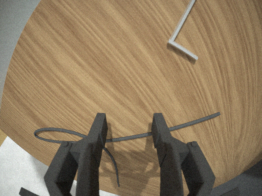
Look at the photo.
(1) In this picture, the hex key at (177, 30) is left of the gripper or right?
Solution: right
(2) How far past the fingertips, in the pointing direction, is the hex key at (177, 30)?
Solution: roughly 0.9 cm
